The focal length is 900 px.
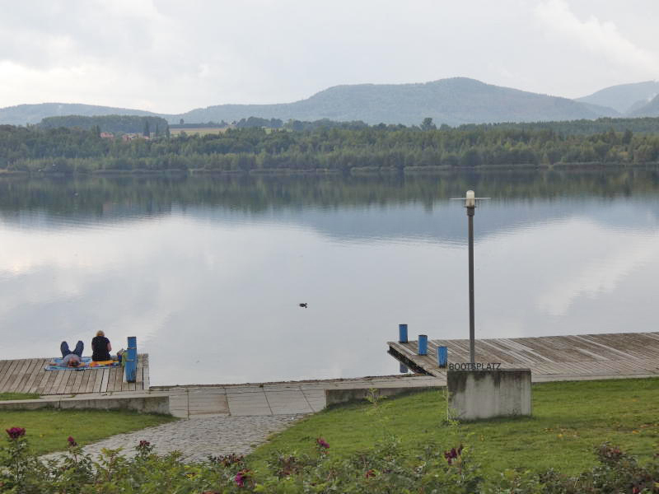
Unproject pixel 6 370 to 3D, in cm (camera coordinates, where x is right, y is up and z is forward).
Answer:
(-960, -368, 2669)

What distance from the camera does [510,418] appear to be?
16922mm

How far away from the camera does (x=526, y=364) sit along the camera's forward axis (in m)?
26.6

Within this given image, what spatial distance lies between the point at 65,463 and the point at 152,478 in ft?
6.16

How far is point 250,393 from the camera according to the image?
23.7 m

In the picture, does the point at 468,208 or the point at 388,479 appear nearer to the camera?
the point at 388,479

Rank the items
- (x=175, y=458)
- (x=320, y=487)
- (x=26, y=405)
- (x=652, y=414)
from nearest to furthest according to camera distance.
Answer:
(x=320, y=487) < (x=175, y=458) < (x=652, y=414) < (x=26, y=405)

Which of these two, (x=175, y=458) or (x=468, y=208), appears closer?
(x=175, y=458)

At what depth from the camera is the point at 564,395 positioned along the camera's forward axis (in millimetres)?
20547

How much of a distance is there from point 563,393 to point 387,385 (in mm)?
4367

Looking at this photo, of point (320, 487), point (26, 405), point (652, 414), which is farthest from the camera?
point (26, 405)

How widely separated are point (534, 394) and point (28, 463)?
41.4 ft

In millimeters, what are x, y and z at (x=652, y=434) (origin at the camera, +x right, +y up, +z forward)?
(5317, -3082, 14789)

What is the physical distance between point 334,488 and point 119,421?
11.2 m

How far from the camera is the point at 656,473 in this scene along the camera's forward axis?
430 inches

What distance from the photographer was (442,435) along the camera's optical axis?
53.3 ft

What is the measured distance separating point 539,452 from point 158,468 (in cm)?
591

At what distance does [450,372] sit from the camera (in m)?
17.1

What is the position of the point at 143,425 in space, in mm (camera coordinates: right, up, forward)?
(-4173, -4007, 20203)

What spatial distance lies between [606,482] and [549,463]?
2213 mm

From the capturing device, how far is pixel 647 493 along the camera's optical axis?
10430mm

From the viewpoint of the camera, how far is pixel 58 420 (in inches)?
792

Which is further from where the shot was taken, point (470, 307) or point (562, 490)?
point (470, 307)
